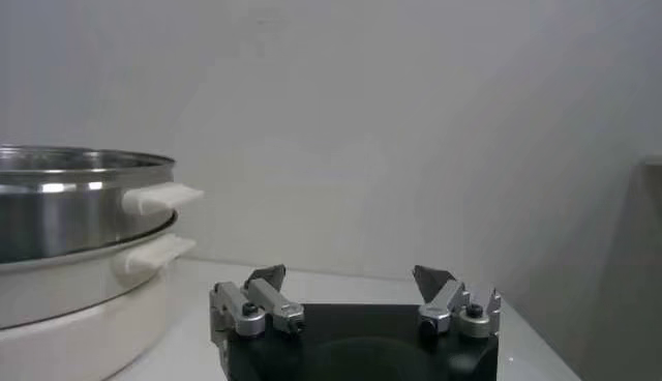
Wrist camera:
### how far away is the spot at pixel (275, 329) from the camera in this shot
[centimeters] Number only.
12.3

### how far away is the steamer @ (72, 207) from the camera in this shot
[centimeters] Number only.
28.6

### how far away is the spot at pixel (145, 315) from the camera in this shot
[centimeters] Number only.
37.5

### how far away is the spot at pixel (115, 33) from the camera in this shot
[centimeters] Number only.
64.7

### how far away is the spot at pixel (393, 99) from the camera in this shot
[centimeters] Number only.
60.3

### how far away is the spot at pixel (456, 271) from the camera in this shot
[centimeters] Number only.
63.8

### Using depth, how far is the steamer @ (72, 207) from the spot at pixel (280, 133)? [centimeters] Number only.
39.2

### Estimate, in the real 3D scene, the distance from the spot at pixel (456, 271) to the spot at pixel (275, 329). [centimeters] Number only.
58.2

